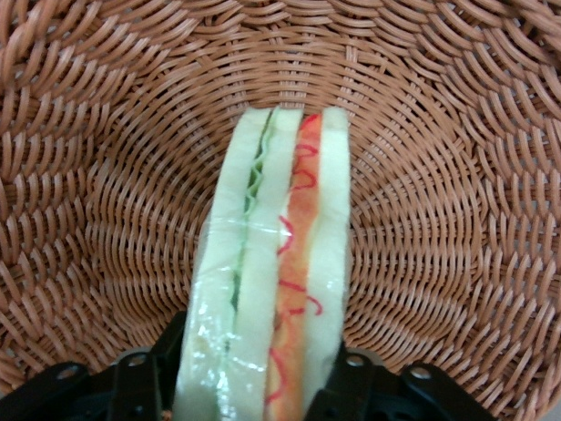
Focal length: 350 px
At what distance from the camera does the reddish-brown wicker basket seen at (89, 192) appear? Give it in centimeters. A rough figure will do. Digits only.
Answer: 19
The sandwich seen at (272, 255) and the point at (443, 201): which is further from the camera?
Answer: point at (443, 201)
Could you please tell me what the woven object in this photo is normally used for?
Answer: Holding or carrying things
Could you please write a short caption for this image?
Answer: A wrapped sandwich at a black gripper over a brown wicker basket.
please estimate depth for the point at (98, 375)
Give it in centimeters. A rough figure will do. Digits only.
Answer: 11
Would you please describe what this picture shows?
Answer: A black gripper is at a sandwich in clear wrapping, with white bread, a green layer and an orange filling with red squiggles, in front of brown wickerwork.
